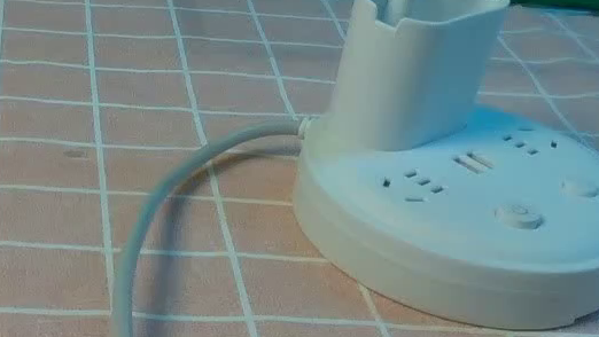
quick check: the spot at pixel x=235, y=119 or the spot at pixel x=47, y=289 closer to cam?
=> the spot at pixel x=47, y=289
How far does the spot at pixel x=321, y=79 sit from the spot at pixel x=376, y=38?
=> approx. 14.0 cm
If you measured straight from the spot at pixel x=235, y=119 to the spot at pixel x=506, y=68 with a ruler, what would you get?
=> approx. 17.8 cm
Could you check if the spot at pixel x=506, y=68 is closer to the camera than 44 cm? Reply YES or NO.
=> NO
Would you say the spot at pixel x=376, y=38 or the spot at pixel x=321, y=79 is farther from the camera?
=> the spot at pixel x=321, y=79
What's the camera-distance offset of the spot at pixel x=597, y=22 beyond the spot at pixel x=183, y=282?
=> approx. 31.0 cm
